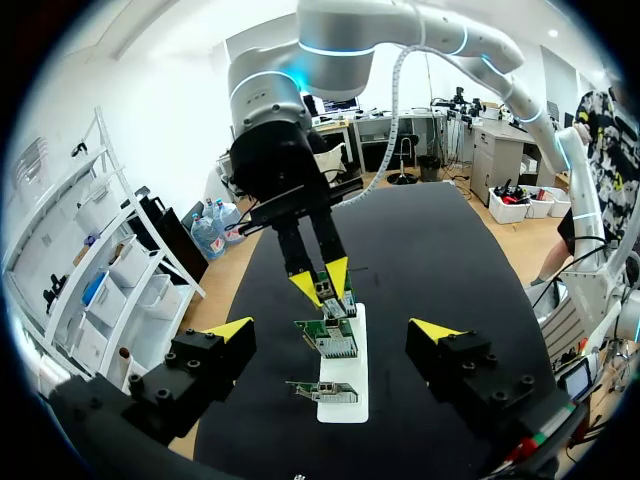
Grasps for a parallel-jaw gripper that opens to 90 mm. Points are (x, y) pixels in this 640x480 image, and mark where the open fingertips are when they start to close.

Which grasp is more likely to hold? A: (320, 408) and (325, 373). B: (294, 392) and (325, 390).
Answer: A

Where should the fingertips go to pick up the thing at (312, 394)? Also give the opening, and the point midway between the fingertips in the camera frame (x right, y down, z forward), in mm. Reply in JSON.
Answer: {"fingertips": [[326, 377], [326, 404]], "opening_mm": 35, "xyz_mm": [-4, 173, 205]}

